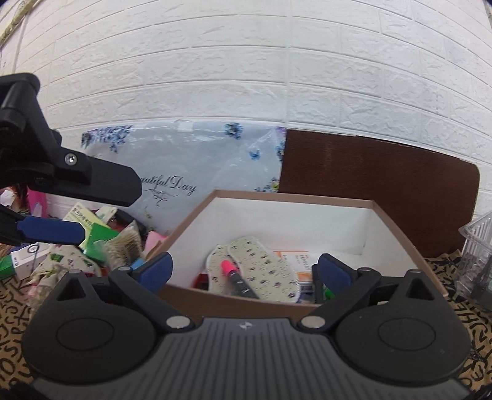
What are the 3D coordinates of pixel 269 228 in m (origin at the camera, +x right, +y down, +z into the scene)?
(0.042, 0.049, 0.425)

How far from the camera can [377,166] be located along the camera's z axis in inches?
14.55

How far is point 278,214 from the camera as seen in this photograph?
41.5 centimetres

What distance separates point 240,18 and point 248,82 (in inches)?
5.93

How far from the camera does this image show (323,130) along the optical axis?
15.84 inches

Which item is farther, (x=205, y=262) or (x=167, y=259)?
(x=205, y=262)

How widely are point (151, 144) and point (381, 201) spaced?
46.3 cm

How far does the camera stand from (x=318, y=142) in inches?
14.88

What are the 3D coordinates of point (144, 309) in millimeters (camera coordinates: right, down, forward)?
(-32, 33, 60)

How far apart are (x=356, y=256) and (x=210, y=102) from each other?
16.38 inches

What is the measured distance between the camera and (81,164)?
7.4 centimetres

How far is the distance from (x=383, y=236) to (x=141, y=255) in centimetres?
40.6

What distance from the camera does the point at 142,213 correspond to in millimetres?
474

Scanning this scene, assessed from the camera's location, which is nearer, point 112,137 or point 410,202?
point 410,202

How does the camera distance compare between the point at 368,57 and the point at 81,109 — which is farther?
the point at 81,109

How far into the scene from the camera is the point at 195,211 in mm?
332

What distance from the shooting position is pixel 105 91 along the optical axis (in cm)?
42.3
